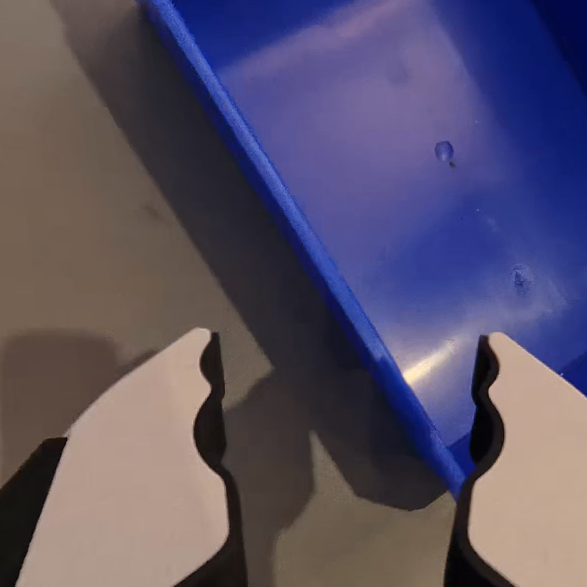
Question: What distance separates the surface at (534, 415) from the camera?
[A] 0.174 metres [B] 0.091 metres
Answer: B

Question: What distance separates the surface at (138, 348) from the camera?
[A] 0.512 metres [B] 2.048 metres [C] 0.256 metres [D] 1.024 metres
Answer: C

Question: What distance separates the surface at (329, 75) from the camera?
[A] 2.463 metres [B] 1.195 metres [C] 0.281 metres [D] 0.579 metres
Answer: C

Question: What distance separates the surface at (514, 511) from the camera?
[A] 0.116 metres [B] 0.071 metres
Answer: B

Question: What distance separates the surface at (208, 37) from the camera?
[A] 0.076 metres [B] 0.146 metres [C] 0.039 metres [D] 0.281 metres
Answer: D

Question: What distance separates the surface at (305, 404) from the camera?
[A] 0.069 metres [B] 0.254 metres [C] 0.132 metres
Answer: B

